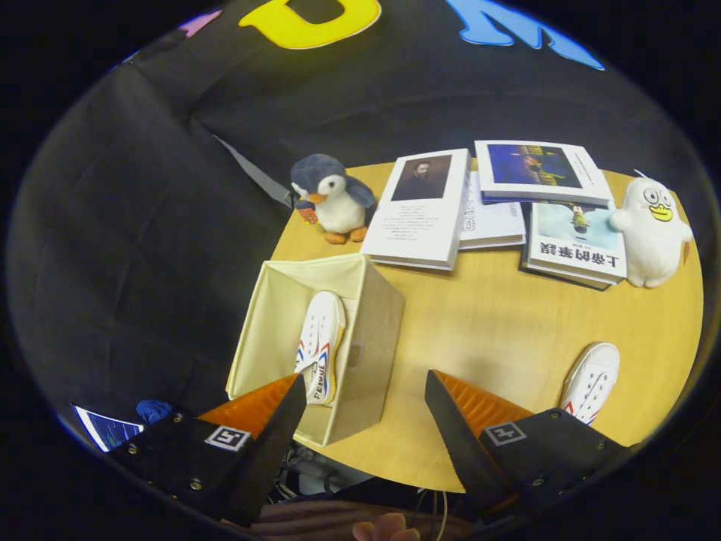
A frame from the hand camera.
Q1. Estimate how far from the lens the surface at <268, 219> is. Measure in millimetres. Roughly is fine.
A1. I'd say 1049 mm.

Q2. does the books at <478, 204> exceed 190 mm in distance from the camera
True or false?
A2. true

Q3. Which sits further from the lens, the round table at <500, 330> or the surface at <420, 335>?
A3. It would be the surface at <420, 335>.

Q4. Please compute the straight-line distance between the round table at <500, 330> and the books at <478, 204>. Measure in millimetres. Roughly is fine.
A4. It's about 249 mm.

